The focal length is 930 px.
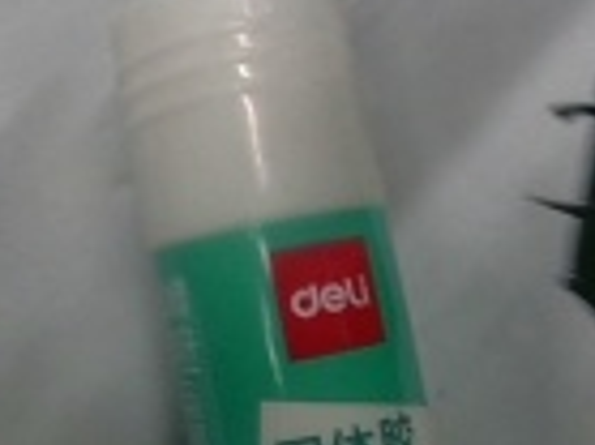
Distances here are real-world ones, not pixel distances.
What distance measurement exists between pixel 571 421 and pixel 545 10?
5.2 cm

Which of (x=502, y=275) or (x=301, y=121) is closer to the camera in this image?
(x=301, y=121)

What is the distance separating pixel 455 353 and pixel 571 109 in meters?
0.04

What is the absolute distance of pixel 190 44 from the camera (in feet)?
0.29

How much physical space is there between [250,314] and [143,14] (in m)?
0.03

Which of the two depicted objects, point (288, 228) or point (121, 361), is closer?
point (288, 228)

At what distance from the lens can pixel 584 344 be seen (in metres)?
0.12

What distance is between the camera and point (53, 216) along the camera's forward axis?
0.11 m

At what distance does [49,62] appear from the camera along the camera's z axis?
0.11m

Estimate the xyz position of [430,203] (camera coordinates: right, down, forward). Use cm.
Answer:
(1.6, -0.2, 11.7)

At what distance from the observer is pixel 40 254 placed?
0.11 meters

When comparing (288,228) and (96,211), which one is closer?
(288,228)

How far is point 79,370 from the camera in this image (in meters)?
0.11

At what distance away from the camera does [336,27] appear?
0.09 meters

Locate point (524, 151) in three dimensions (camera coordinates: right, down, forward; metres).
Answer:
(0.028, -0.009, 0.120)

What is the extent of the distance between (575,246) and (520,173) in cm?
2.2

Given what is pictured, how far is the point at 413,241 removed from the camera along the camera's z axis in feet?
0.38

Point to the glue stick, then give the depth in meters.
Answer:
(310, 412), 0.085 meters
